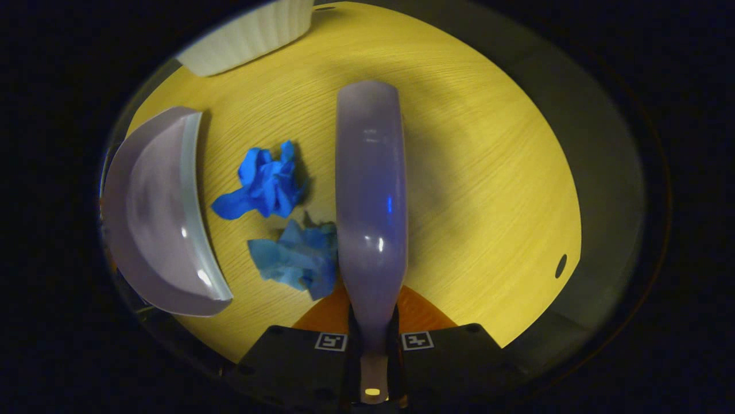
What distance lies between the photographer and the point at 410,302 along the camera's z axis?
0.107m

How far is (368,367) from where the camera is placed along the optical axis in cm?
9.2

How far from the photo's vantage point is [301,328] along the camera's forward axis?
0.268 ft

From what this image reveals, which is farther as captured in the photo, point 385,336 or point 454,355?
point 385,336

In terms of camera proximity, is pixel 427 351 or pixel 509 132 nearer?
pixel 427 351

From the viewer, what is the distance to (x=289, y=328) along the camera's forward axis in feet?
0.240

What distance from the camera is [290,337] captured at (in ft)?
0.219

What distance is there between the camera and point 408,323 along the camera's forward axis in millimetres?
88

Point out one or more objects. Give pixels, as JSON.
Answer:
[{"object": "broom", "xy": [370, 195]}, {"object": "table", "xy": [488, 173]}]

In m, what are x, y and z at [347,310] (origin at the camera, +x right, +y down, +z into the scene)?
(-0.009, 0.057, 0.101)

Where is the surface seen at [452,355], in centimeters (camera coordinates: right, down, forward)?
(3.6, 6.0, 5.2)

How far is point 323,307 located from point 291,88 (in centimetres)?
17.0

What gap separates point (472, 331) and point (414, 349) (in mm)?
31

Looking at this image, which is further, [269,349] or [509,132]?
[509,132]

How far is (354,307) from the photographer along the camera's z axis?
0.316 feet

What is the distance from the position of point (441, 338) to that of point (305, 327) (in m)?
0.068

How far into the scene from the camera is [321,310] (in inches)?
3.94

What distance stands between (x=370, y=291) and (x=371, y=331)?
32 mm
